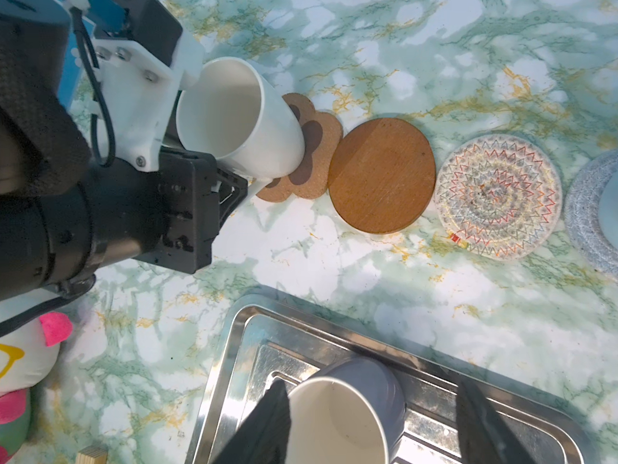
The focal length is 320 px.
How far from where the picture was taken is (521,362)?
245 mm

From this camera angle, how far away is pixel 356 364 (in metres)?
0.28

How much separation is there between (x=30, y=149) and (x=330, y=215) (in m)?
0.24

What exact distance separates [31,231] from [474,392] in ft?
0.59

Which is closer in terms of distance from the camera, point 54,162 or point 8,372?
point 54,162

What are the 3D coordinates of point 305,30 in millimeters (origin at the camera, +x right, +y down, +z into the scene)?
(-2, -224, 377)

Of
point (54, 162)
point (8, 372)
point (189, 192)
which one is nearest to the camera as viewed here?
point (54, 162)

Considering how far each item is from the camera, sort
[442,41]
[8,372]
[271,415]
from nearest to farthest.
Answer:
[271,415] → [442,41] → [8,372]

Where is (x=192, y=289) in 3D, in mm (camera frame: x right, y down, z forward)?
(-129, 61, 401)

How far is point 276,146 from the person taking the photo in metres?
0.29

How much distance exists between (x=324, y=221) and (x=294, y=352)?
0.13m

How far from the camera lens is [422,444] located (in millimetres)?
272

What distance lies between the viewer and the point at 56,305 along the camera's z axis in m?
0.21

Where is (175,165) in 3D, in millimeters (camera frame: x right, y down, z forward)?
(-74, -36, 199)

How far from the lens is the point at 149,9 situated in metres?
0.19

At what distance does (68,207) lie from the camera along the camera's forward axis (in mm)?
168

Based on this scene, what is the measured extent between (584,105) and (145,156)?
0.34 m

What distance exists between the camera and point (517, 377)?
9.67 inches

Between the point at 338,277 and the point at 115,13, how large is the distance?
9.64 inches

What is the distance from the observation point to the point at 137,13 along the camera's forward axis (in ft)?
0.61

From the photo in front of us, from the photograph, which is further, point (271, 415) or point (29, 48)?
point (29, 48)

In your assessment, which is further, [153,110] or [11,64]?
[153,110]

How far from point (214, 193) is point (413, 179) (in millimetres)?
178
